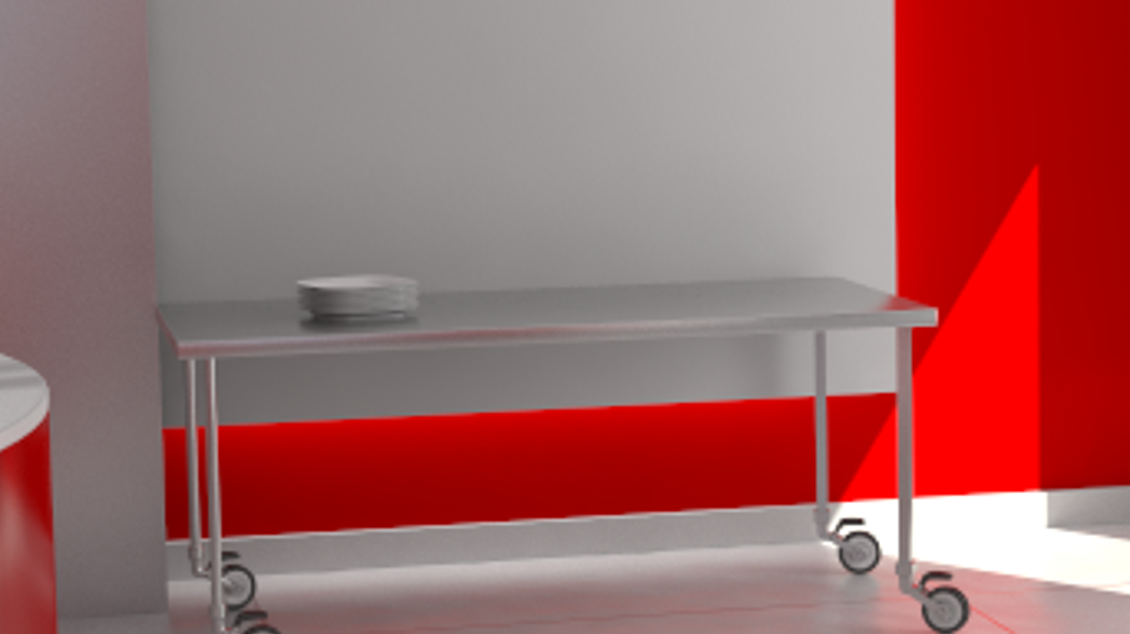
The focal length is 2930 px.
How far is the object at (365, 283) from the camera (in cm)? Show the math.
Edge pixels: (296, 285), (419, 285)
Real span ≈ 25.6 cm
Apparent span = 419 − 296 = 123 px
Distance = focal length × real span ÷ apparent span = 2930 × 25.6 ÷ 123 = 609.8 cm
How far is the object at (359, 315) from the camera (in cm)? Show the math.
Edge pixels: (301, 320), (419, 312)
Real span ≈ 24.6 cm
Apparent span = √((419 − 301)² + (320 − 312)²) = 118 px
Distance = focal length × real span ÷ apparent span = 2930 × 24.6 ÷ 118 = 610.8 cm
